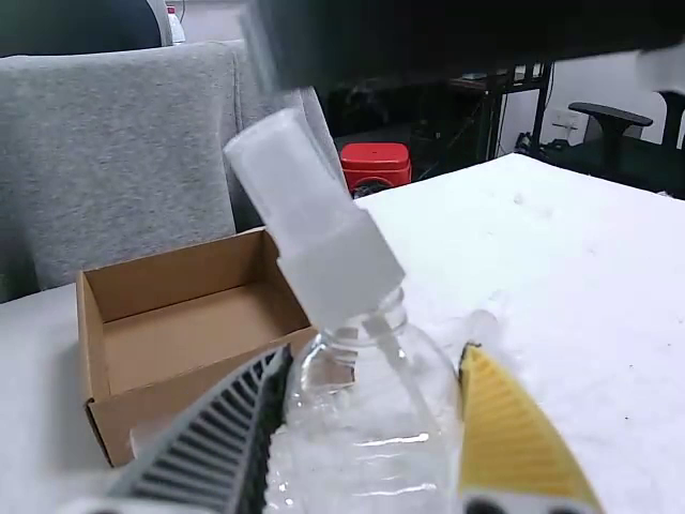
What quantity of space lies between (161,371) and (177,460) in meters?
0.309

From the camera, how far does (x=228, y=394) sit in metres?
0.129

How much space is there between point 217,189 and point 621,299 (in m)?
0.426

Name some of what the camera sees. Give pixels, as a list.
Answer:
- clear bottle (364,429)

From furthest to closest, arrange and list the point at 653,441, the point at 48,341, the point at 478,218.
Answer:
1. the point at 478,218
2. the point at 48,341
3. the point at 653,441

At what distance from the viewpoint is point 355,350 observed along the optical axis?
5.46 inches

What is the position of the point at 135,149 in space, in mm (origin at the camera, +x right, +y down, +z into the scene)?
(-211, -112, 491)

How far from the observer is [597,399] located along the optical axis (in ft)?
1.083

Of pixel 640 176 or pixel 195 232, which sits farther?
pixel 640 176

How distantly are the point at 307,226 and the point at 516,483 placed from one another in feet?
0.249

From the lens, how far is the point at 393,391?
139 mm

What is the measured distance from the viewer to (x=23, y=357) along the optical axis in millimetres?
429

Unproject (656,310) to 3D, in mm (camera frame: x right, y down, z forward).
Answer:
(266, 42, 412)

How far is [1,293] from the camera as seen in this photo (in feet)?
1.698

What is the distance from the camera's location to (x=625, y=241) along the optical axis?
52.4 centimetres

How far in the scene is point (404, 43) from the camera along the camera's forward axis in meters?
0.081

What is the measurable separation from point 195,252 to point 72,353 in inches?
5.40
